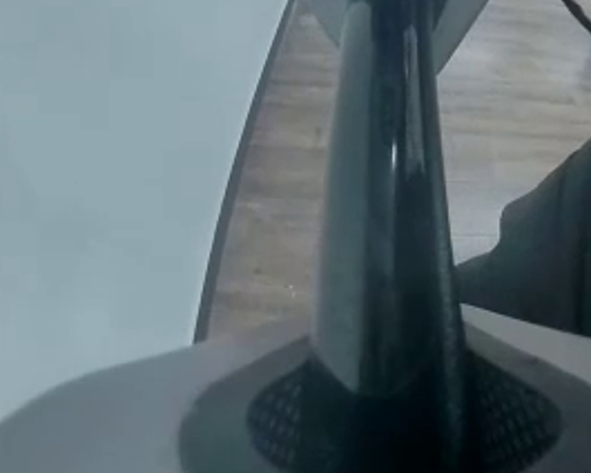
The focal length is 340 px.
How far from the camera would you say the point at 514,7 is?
48.28 inches

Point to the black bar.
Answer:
(391, 228)

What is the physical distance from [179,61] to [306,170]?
556 mm

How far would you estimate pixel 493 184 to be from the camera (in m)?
1.016

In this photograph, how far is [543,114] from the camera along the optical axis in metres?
1.041

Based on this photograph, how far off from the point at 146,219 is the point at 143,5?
1.446 feet

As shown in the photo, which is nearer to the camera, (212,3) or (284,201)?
(212,3)

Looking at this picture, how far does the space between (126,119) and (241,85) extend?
0.571 metres

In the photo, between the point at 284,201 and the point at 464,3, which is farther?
the point at 284,201

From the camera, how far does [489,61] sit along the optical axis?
1.155 meters

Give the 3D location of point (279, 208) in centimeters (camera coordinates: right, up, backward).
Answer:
(-5.2, 9.0, -113.4)

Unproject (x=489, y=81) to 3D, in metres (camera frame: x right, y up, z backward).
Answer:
(0.788, 0.623, -1.127)

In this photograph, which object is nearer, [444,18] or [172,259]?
[444,18]

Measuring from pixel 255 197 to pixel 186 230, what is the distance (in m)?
0.310

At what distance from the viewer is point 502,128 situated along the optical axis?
1.063 metres

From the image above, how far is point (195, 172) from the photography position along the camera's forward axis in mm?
917

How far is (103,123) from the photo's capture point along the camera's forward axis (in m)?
0.578

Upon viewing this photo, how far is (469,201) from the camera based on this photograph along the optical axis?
3.340 feet
